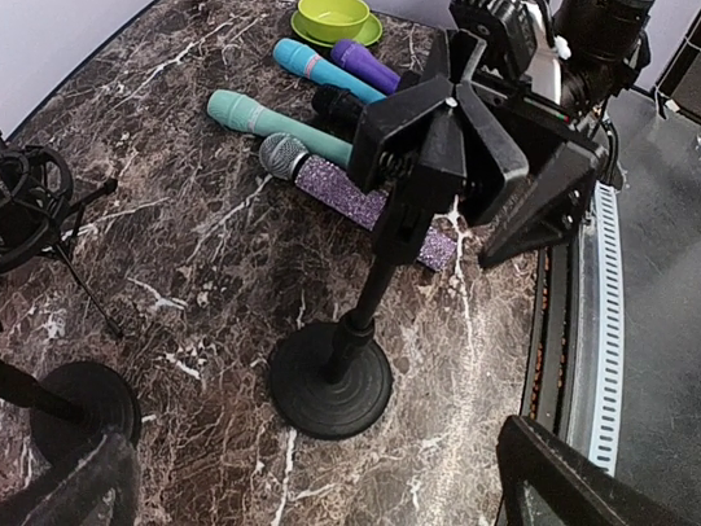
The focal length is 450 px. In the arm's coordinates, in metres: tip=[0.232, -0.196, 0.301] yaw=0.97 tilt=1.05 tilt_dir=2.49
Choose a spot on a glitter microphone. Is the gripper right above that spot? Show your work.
Glitter microphone: pixel (287, 160)
Where the gripper would land: (288, 485)
Offset right in the image ≈ -0.009 m
Offset up in the image ≈ 0.320 m
Image right, in the arm's axes = (cos(yaw), sin(yaw)) = (cos(0.97), sin(0.97)) = (0.565, 0.825)
Image up, in the arm's axes = (-sin(yaw), cos(yaw)) = (-0.825, 0.565)
Move = offset right × image right + offset up × image up = -0.009 × (0.565, 0.825) + 0.320 × (-0.825, 0.565) = (-0.269, 0.173) m
Goal = tip + move = (0.232, -0.196) + (-0.269, 0.173) = (-0.037, -0.023) m
Length of the move = √((-0.269)² + 0.173²) = 0.320 m
Lined up (within 0.02 m)? 0.320 ≥ 0.02, so no
